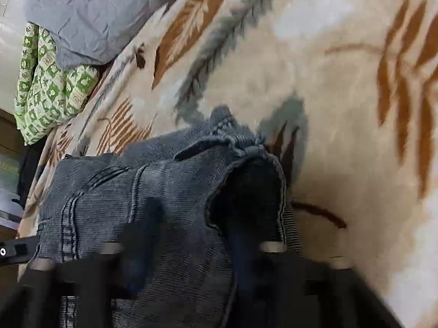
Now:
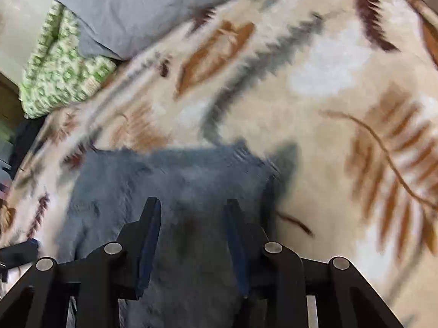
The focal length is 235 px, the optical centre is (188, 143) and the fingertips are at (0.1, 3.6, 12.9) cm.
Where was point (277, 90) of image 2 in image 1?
[262, 42]
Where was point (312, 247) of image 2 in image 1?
[346, 242]
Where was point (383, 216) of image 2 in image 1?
out of view
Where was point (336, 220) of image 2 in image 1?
[377, 196]
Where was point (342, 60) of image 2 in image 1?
out of view
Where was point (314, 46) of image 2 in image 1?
out of view
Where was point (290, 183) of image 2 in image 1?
[298, 154]
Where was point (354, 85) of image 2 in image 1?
[356, 10]
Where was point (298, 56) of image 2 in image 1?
[279, 0]
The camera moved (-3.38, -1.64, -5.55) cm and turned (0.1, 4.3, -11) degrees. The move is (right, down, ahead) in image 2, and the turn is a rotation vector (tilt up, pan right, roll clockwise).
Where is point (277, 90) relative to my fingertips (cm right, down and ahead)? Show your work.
In image 1: (262, 42)
Lens distortion: too large to triangulate
Estimated depth ≈ 24.5 cm
Right of the camera ≈ 10.0 cm
Down from the camera ≈ -5.9 cm
Offset = (right, down, depth) - fingertips = (10.0, -5.9, 24.5) - (0.1, 3.6, 12.9) = (9.9, -9.5, 11.6) cm
Would the fingertips close on that exact spot? no
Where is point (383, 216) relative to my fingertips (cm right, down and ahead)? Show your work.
In image 1: out of view, so can't triangulate
Estimated depth ≈ 11.8 cm
Right of the camera ≈ 14.0 cm
Down from the camera ≈ 5.3 cm
Offset = (right, down, depth) - fingertips = (14.0, 5.3, 11.8) - (0.1, 3.6, 12.9) = (13.9, 1.7, -1.1) cm
Would the fingertips close on that exact spot? no
